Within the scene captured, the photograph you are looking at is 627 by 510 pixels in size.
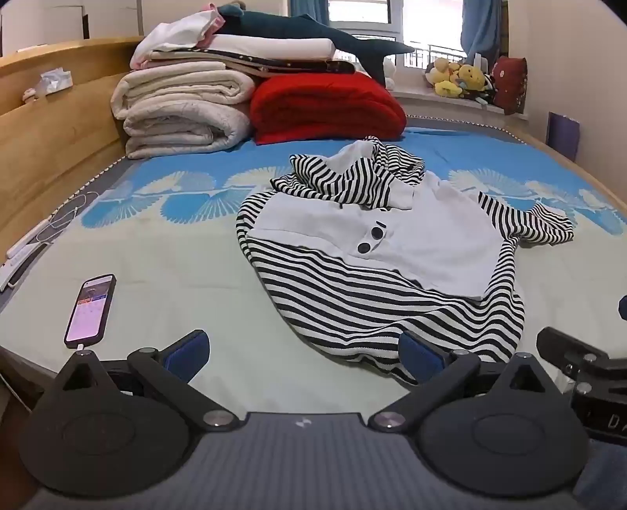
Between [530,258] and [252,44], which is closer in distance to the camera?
[530,258]

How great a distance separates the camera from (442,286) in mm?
396

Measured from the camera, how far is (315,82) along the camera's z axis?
34.31 inches

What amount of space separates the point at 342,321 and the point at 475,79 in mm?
1705

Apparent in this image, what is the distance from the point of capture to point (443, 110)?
1.311 m

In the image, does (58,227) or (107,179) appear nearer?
(58,227)

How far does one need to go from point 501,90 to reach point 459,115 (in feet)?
1.241

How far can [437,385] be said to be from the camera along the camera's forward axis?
0.066 m

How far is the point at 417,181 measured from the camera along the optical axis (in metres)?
0.630

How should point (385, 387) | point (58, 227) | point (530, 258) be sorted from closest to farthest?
point (385, 387) → point (530, 258) → point (58, 227)

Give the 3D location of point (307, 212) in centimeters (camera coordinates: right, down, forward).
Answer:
(-0.1, -8.7, 52.3)

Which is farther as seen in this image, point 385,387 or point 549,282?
point 549,282

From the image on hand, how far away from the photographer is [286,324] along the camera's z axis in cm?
36.6

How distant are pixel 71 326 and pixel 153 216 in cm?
34.7

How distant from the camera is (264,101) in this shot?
2.957 ft

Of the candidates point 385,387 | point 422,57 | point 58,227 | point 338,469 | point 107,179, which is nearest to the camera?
point 338,469

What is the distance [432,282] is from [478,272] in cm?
8.9

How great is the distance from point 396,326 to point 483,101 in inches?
65.17

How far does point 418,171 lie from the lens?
2.181 feet

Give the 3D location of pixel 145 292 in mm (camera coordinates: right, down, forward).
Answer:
(-265, 52, 423)

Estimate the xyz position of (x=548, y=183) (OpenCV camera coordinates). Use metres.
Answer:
(0.839, -0.266, 0.727)

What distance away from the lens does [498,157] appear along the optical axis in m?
0.891

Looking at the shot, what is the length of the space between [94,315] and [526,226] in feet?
2.670
